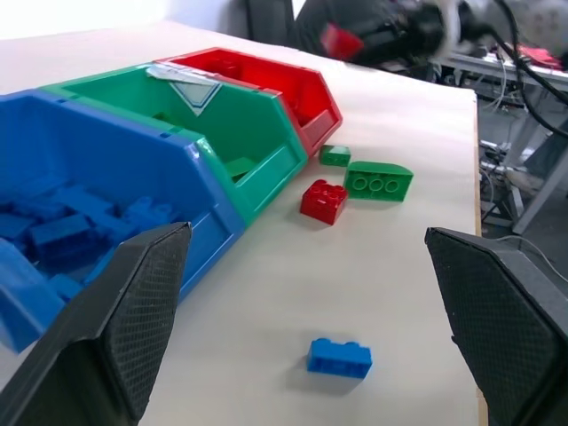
The longest visible dimension of the blue block located at <348, 359> is three centimetres.
The true width of the red block located at <324, 200> is three centimetres.
In this image, the depth of the blue block located at <348, 359> is roughly eighteen centimetres.
